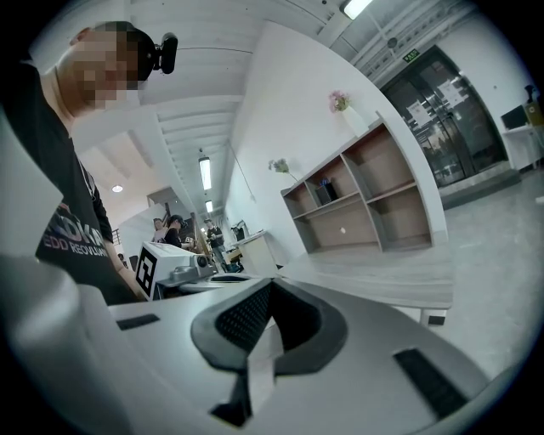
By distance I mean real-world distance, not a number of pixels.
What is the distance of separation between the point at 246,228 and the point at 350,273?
230.2 centimetres

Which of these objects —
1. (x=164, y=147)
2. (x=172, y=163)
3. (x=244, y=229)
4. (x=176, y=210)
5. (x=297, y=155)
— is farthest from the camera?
(x=176, y=210)

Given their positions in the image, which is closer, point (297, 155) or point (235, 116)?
point (297, 155)

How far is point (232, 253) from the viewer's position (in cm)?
182.1

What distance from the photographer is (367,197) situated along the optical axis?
1.525 feet

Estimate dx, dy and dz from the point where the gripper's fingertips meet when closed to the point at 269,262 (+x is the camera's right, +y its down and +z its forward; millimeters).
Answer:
(-24, 449, 1284)

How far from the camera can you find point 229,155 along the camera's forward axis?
6.751 feet

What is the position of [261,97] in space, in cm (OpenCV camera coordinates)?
(-9.1, -105.1, 88.2)

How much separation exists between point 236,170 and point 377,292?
215.0cm

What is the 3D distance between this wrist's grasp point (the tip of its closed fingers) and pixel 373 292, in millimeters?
385

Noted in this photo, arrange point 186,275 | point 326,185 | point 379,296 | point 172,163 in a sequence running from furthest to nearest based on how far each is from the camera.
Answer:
point 172,163
point 326,185
point 379,296
point 186,275

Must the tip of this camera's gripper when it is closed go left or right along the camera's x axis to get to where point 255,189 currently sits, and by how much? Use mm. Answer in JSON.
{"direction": "left", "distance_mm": 203}

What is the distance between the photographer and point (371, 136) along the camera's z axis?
0.376 meters

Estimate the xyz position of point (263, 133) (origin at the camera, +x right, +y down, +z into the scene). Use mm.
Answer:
(-81, -771, 1065)

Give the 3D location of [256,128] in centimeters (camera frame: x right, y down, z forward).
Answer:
(-15.4, -88.2, 112.8)

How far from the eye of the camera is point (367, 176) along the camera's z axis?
1.595ft

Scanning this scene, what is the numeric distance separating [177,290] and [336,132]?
802 mm

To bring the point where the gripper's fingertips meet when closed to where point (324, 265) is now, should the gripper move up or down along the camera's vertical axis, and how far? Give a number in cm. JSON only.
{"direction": "down", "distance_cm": 19.5}

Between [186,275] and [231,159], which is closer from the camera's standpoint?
[186,275]

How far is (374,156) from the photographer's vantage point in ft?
1.413

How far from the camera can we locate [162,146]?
121.1 cm

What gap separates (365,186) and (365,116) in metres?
0.310

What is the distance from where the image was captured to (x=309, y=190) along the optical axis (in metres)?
0.685

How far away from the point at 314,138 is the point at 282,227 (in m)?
0.915

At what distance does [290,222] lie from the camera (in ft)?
3.959

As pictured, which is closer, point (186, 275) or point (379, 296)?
point (186, 275)

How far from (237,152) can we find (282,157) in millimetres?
1037
